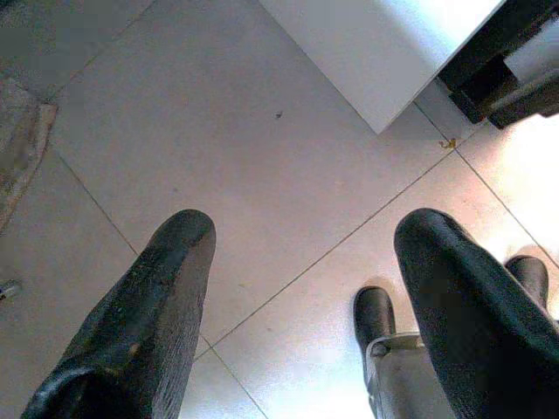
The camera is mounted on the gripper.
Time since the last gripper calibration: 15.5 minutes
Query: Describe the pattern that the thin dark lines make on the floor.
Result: A grid of large tiles
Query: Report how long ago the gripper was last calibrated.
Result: 15.5 minutes
Query: Find the difference in distance from the camera, the white panel at (383, 51) versus the spot at (444, 305). Answer in cm. Leave out the unit.
Result: 31
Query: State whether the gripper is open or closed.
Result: Open
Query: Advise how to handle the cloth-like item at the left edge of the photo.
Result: Pinch it gently by its edge and lift slowly, since it looks soft and may fold or drag.
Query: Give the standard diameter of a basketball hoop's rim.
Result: 18 inches (about 46 cm)
